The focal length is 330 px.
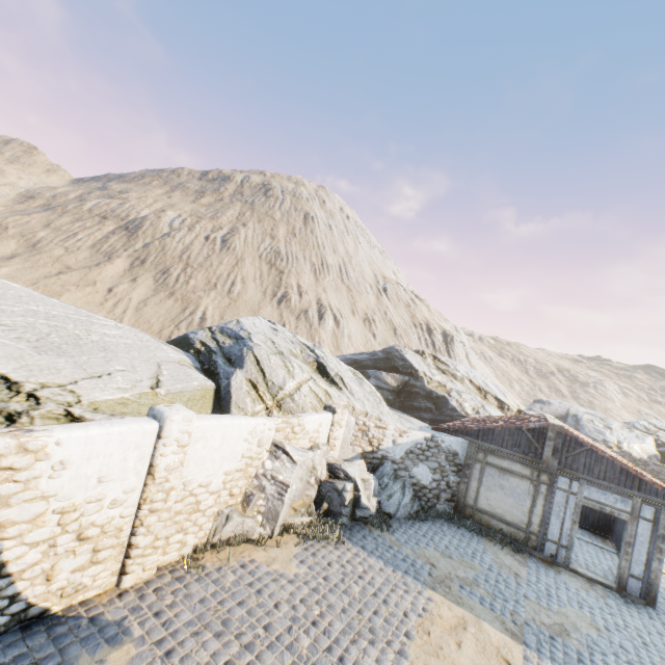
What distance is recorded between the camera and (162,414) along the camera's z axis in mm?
6336

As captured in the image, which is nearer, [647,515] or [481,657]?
[481,657]

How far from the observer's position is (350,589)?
752 cm

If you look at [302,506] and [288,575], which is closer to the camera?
[288,575]

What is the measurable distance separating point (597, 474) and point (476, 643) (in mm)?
7323

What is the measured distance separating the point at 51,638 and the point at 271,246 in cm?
5521

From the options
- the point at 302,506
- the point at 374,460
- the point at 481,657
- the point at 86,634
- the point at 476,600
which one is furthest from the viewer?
the point at 374,460

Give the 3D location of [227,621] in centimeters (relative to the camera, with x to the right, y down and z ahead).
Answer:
(-188, 515, 592)

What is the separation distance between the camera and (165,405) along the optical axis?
6684mm

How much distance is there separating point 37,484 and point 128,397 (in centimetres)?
369

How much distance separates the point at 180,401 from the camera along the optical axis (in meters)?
10.0

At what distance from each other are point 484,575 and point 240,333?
11650 mm

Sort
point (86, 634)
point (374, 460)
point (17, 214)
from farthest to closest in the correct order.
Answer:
point (17, 214) > point (374, 460) > point (86, 634)

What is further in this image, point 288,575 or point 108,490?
point 288,575

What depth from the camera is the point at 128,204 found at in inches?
2227

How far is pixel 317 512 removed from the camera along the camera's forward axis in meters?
10.0

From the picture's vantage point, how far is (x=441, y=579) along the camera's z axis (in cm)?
875

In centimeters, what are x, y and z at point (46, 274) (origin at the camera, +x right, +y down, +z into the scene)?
(-3215, -648, 3734)

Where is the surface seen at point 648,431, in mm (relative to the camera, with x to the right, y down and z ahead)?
(29885, 9373, 31406)

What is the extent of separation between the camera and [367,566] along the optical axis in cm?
851

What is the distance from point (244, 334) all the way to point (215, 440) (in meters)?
6.93

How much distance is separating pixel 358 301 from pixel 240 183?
43215 millimetres

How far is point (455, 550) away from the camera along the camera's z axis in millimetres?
10461
